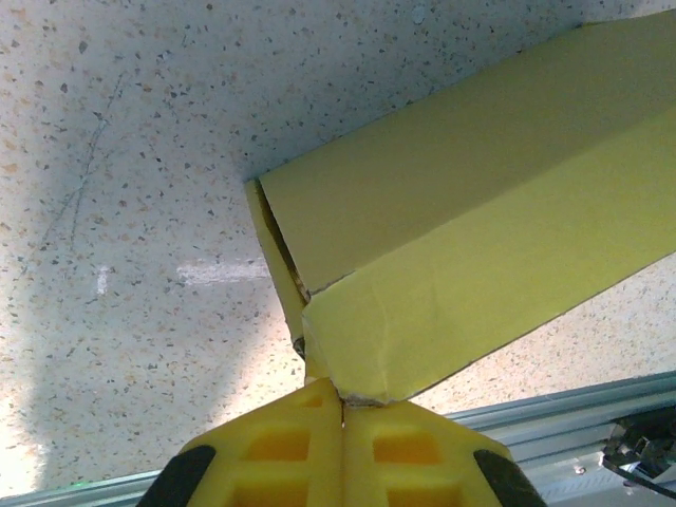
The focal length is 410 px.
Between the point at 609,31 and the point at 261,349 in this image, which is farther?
the point at 261,349

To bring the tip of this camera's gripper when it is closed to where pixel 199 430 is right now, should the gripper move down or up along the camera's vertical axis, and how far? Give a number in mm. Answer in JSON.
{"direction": "down", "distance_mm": 84}

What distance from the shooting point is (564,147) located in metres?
0.108

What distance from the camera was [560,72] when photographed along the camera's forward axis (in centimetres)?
16.9

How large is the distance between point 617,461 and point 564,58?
1.510 ft

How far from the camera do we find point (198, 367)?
0.250 meters

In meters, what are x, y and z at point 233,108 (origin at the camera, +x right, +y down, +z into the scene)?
(-0.049, -0.068, 0.193)

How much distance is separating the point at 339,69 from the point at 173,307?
0.154m

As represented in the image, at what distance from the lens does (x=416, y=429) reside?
0.229 ft

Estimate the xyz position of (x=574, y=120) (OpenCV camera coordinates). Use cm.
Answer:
(7.0, -3.9, 12.1)

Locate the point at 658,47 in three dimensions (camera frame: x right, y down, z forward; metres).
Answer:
(0.120, -0.077, 0.153)

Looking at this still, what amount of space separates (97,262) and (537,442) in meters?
0.413

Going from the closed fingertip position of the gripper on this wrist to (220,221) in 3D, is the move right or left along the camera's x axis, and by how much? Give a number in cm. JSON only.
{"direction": "left", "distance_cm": 6.3}

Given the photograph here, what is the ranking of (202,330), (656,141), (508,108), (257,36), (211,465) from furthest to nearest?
1. (202,330)
2. (257,36)
3. (508,108)
4. (656,141)
5. (211,465)

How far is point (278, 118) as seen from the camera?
20.1cm

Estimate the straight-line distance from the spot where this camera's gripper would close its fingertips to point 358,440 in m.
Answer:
0.028

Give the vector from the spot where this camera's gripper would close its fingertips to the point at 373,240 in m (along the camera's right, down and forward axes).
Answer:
(0.008, -0.037, 0.010)

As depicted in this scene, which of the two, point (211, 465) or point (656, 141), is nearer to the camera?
point (211, 465)

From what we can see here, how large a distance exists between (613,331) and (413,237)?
350 mm

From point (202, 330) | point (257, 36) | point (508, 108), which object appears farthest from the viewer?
point (202, 330)

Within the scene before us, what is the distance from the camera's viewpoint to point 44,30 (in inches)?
6.34

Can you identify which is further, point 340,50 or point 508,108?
point 340,50

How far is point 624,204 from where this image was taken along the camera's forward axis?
0.322 feet

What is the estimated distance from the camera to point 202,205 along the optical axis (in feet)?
0.685

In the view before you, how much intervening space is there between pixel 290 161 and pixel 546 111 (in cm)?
12.0

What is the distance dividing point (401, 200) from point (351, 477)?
0.265ft

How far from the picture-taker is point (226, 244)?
22.2cm
